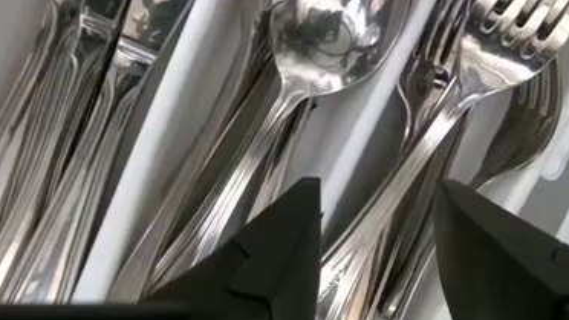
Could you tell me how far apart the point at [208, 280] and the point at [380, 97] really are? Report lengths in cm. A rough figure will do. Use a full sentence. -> The point at [380, 97] lies at a distance from the point at [208, 280] of about 10cm.
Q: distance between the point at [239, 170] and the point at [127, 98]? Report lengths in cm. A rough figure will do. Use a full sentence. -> The 3D distance between the point at [239, 170] and the point at [127, 98] comes to 4cm.
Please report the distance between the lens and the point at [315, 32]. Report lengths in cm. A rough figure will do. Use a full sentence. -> The image puts the point at [315, 32] at a depth of 15cm.
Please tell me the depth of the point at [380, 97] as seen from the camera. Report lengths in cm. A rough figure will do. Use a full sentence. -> The estimated depth of the point at [380, 97] from the camera is 15cm.
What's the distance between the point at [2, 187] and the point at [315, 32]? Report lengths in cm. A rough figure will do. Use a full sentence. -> The actual distance between the point at [2, 187] and the point at [315, 32] is close to 11cm.
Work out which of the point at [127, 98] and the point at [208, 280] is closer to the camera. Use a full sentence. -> Checking the point at [127, 98] against the point at [208, 280], the one with less depth is the point at [208, 280].
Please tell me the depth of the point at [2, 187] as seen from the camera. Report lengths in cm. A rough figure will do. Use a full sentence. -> Looking through the camera, the point at [2, 187] is about 17cm away.
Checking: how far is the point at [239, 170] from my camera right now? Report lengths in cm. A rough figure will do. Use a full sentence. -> The point at [239, 170] appears at a camera distance of 17cm.
